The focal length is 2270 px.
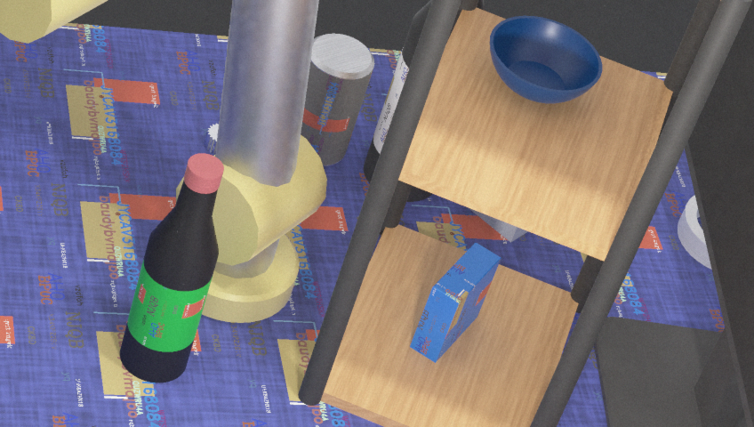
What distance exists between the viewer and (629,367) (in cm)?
212.7

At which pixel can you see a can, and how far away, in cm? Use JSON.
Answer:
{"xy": [335, 93], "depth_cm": 217.1}

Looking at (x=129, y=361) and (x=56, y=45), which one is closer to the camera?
(x=129, y=361)

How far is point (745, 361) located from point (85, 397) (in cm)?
57.4

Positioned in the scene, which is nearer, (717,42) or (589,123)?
(717,42)

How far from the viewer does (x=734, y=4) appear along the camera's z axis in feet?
5.365

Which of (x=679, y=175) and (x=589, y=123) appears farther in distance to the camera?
(x=679, y=175)

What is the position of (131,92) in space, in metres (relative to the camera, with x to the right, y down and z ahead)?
(-0.243, -0.119, 2.248)

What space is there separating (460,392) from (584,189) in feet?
0.891

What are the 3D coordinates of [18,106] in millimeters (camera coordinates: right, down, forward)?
(-346, -103, 2192)

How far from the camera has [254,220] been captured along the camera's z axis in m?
1.960

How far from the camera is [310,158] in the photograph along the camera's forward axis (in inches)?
79.47

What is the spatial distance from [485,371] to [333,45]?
1.162 ft

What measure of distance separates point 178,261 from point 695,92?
0.463 metres

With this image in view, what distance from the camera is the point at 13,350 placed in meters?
1.961

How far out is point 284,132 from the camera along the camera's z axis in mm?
1948

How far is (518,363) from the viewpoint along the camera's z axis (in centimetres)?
209.1

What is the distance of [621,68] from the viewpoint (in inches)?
78.80

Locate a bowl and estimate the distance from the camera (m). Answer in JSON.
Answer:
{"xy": [543, 59], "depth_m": 1.970}
